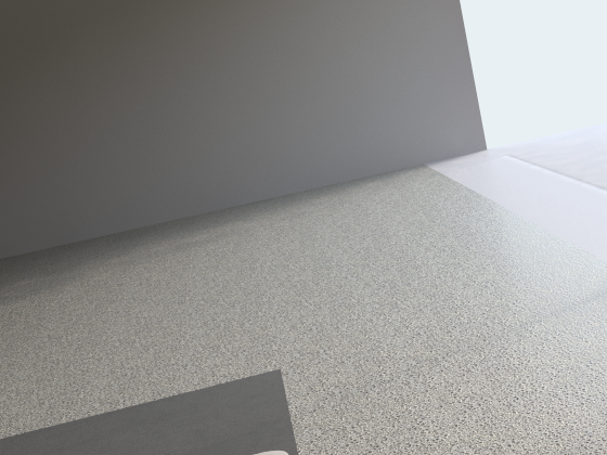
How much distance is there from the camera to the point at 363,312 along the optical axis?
376cm

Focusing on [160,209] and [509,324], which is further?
[160,209]

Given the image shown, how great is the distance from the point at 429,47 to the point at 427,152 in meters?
0.77

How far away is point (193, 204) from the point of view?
6.90 meters

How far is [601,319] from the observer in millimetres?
3110

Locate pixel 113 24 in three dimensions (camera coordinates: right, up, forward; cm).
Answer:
(-130, 139, 663)

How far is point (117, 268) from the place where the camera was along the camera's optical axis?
5658 millimetres

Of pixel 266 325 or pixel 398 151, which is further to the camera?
pixel 398 151

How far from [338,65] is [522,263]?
3236mm

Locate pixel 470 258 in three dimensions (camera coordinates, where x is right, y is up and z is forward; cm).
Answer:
(73, -14, 419)

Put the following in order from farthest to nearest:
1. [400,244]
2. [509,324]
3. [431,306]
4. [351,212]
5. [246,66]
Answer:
[246,66]
[351,212]
[400,244]
[431,306]
[509,324]

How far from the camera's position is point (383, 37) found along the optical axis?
6.81 meters

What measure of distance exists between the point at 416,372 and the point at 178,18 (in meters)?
4.27

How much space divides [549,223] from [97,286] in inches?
95.5

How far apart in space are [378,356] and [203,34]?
400 centimetres

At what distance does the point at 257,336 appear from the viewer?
3770 millimetres

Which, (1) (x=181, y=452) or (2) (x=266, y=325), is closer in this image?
(1) (x=181, y=452)

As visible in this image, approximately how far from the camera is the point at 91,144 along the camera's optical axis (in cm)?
676

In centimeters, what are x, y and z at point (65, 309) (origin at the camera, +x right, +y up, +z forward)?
(-118, -40, 493)

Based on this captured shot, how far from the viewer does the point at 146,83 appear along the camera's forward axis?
6.72 metres

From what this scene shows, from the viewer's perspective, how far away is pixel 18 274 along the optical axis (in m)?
6.12

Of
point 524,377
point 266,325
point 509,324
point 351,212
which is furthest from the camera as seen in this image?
point 351,212

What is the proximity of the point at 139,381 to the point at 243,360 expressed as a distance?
0.38m
